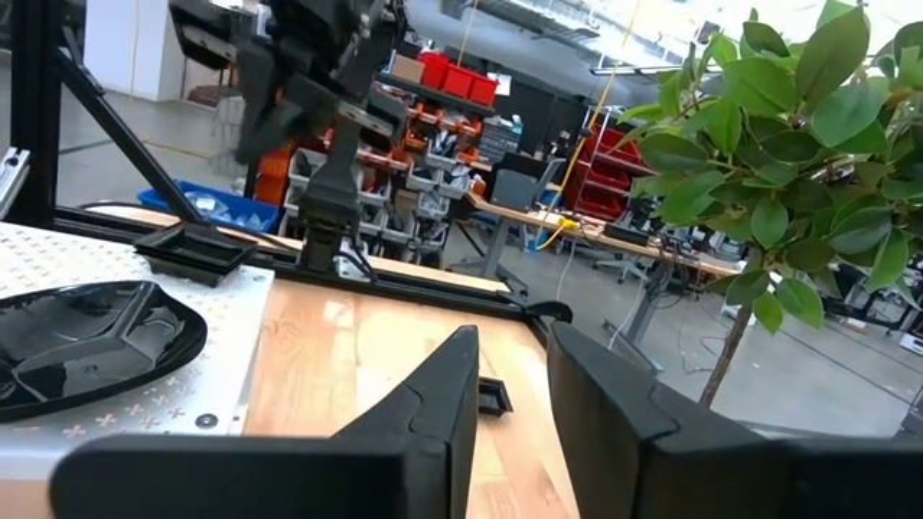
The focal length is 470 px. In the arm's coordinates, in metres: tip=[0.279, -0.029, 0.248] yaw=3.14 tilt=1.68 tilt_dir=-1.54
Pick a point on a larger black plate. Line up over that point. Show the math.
Larger black plate: at (97, 338)
Spot straight below the gripper: below the image
Gap right in the image ≈ -0.158 m
Gap up in the image ≈ 0.090 m
Image right, in the arm's axes = (cos(yaw), sin(yaw)) = (cos(3.14), sin(3.14)) = (-1.000, 0.002)
Image up, in the arm's axes = (-sin(yaw), cos(yaw)) = (-0.002, -1.000)
Move = gap right * image right + gap up * image up = -0.158 * (-1.000, 0.002) + 0.090 * (-0.002, -1.000) = (0.158, -0.090) m
New position = tip + move = (0.279, -0.029) + (0.158, -0.090) = (0.437, -0.119) m
Distance to move = sqrt(0.158^2 + (-0.090)^2) = 0.182 m
Lined up already (within 0.02 m)? 0.182 >= 0.02, so no
